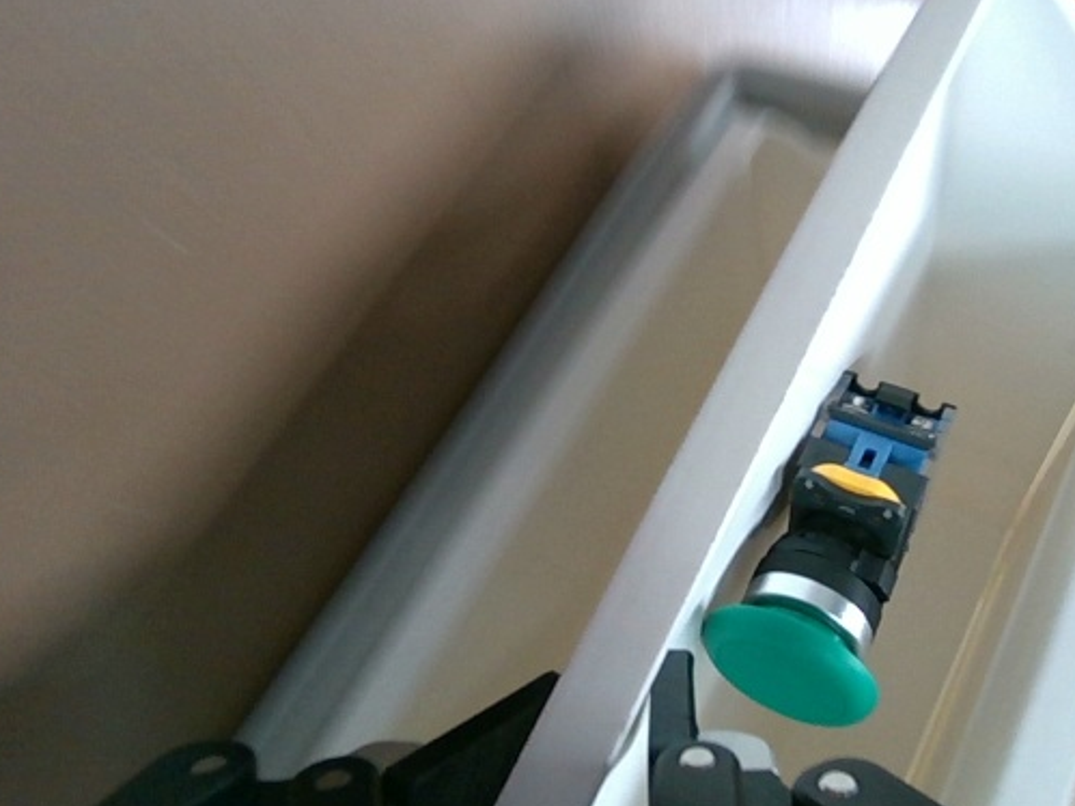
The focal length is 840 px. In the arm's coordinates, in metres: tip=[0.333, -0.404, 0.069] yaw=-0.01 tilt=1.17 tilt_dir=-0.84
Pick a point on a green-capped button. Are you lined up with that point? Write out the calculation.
Green-capped button: pixel (783, 656)
Going straight down, the gripper lands at: (349, 531)
Offset right in the picture ≈ 0.023 m
Offset up in the picture ≈ 0.004 m
Picture right, in the arm's axes = (cos(yaw), sin(yaw)) = (cos(-0.01), sin(-0.01)) = (1.000, -0.010)
Picture up, in the arm's axes = (-sin(yaw), cos(yaw)) = (0.010, 1.000)
Move = offset right × picture right + offset up × picture up = 0.023 × (1.000, -0.010) + 0.004 × (0.010, 1.000) = (0.023, 0.004) m
New position = tip + move = (0.333, -0.404) + (0.023, 0.004) = (0.356, -0.400) m
Distance to move = √(0.023² + 0.004²) = 0.023 m
Lined up (within 0.02 m)? 0.023 ≥ 0.02, so no
